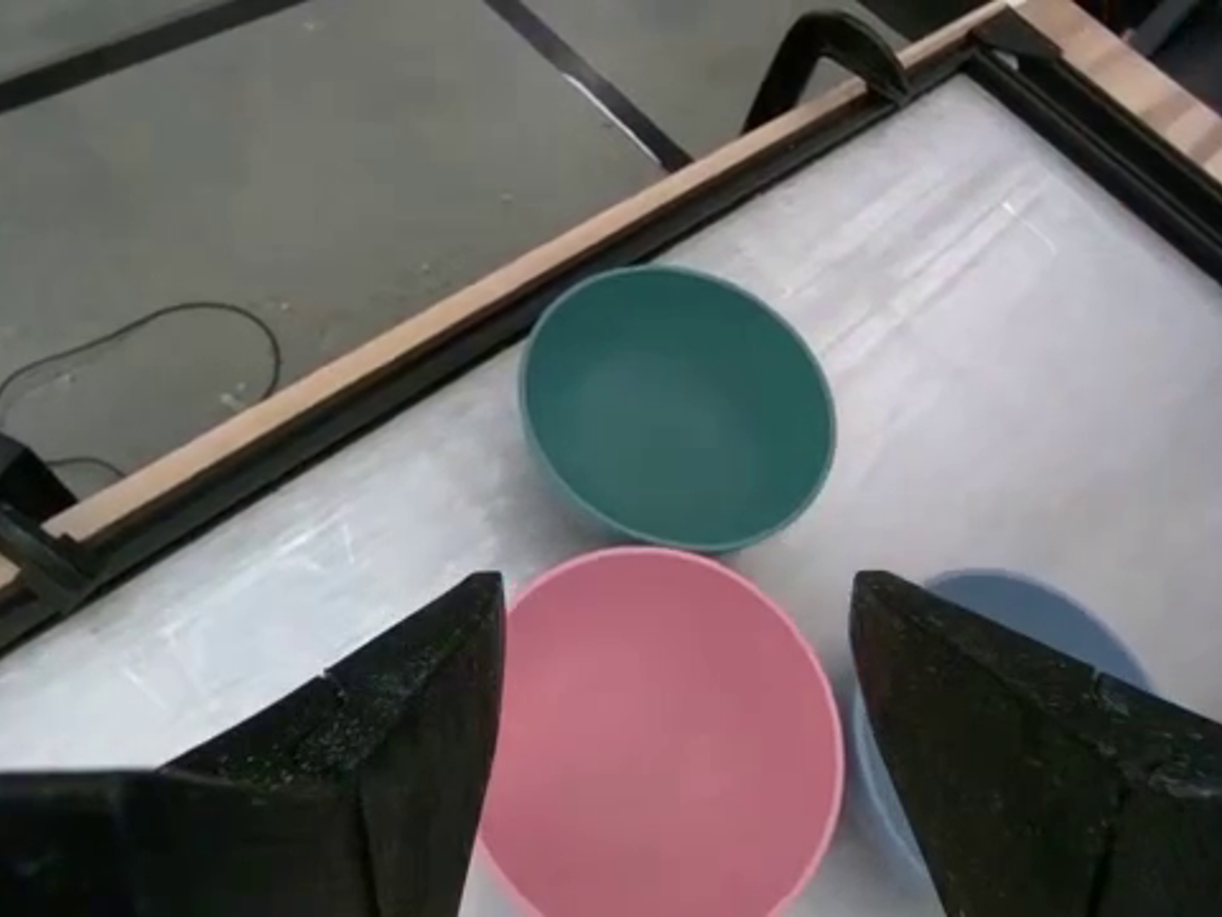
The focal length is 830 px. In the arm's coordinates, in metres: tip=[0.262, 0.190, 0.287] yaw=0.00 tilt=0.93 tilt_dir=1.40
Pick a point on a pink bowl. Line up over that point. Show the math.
Pink bowl: at (663, 801)
Spot straight below the gripper: (502, 851)
Gap right in the image ≈ 0.071 m
Gap up in the image ≈ 0.025 m
Image right, in the arm's axes = (cos(yaw), sin(yaw)) = (cos(0.00), sin(0.00)) = (1.000, 0.000)
Image up, in the arm's axes = (-sin(yaw), cos(yaw)) = (0.000, 1.000)
Move = gap right × image right + gap up × image up = 0.071 × (1.000, 0.000) + 0.025 × (0.000, 1.000) = (0.071, 0.025) m
Target = tip + move = (0.262, 0.190) + (0.071, 0.025) = (0.333, 0.215) m
Length of the move = √(0.071² + 0.025²) = 0.075 m
Lined up to begin with (within 0.02 m)? 0.075 ≥ 0.02, so no
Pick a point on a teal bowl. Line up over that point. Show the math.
Teal bowl: at (675, 393)
Spot straight below the gripper: (502, 851)
Gap right in the image ≈ 0.079 m
Gap up in the image ≈ 0.226 m
Image right, in the arm's axes = (cos(yaw), sin(yaw)) = (cos(0.00), sin(0.00)) = (1.000, 0.000)
Image up, in the arm's axes = (-sin(yaw), cos(yaw)) = (0.000, 1.000)
Move = gap right × image right + gap up × image up = 0.079 × (1.000, 0.000) + 0.226 × (0.000, 1.000) = (0.079, 0.226) m
Target = tip + move = (0.262, 0.190) + (0.079, 0.226) = (0.341, 0.416) m
Length of the move = √(0.079² + 0.226²) = 0.239 m
Lined up to begin with (within 0.02 m)? 0.239 ≥ 0.02, so no
